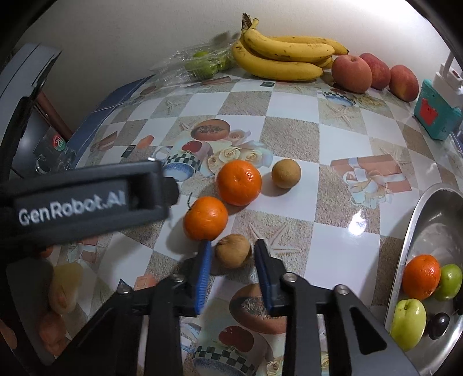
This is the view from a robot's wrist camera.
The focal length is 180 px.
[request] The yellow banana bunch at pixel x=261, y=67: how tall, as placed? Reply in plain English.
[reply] It's 50 mm tall.
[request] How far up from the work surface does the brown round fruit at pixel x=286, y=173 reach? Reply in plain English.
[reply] I'd say 21 mm.
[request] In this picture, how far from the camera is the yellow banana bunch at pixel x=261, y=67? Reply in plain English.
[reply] 232 mm from the camera.
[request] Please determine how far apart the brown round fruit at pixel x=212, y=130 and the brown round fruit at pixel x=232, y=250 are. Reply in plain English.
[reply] Roughly 155 mm.
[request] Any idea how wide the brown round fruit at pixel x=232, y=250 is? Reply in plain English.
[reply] It measures about 25 mm.
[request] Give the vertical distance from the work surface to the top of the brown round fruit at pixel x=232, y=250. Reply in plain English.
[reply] It reaches 22 mm.
